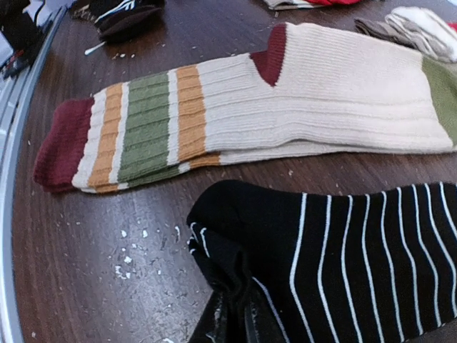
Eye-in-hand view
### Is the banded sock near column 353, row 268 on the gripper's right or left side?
right

